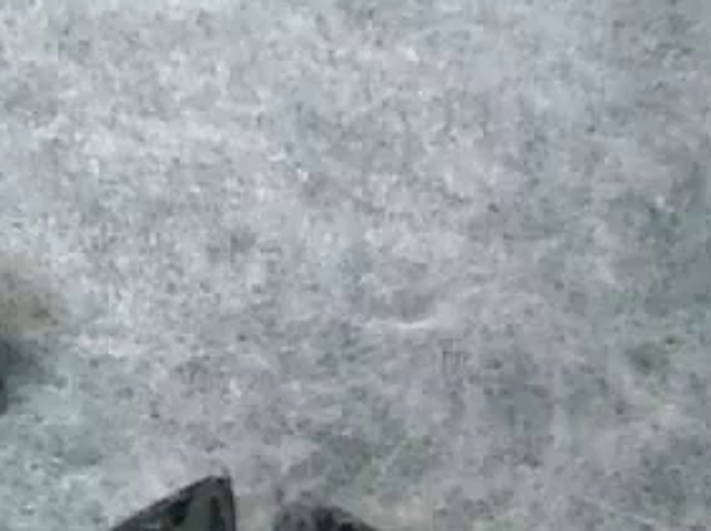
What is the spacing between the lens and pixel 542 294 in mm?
146

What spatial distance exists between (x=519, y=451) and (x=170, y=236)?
0.169 feet

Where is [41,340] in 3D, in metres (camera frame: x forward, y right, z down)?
(0.141, -0.039, 0.009)

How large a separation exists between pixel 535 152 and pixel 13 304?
0.227ft

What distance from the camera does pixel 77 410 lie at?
0.139m

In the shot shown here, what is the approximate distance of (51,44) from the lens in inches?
5.84

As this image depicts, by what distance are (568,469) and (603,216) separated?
0.033 metres

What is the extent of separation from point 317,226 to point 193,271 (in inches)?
0.66

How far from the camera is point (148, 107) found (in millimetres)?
148

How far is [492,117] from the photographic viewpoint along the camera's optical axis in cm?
15.1

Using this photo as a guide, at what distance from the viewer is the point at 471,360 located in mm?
143

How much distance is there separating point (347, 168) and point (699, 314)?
0.049 metres

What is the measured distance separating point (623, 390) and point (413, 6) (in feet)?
0.188

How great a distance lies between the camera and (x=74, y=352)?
0.141 meters

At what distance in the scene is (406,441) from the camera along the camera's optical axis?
0.141 metres

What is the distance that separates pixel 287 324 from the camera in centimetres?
14.3

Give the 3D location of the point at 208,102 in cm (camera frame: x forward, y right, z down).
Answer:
(14.8, -1.9, -2.1)

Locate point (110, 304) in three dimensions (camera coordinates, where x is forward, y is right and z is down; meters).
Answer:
(0.142, -0.031, 0.005)
